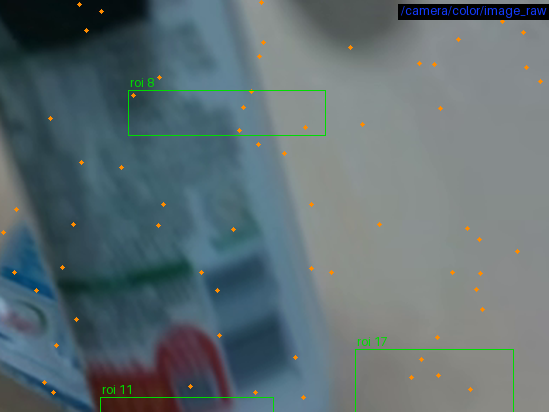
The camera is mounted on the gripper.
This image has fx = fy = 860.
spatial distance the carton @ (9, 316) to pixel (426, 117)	0.236 meters
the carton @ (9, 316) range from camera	0.332 meters
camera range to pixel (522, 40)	0.488 meters
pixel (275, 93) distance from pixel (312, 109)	0.021 meters
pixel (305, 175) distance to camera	0.425 meters
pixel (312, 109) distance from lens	0.442 meters
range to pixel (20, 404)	0.360 meters
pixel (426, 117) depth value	0.453 meters
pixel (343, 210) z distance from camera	0.421 meters
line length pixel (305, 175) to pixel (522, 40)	0.161 meters
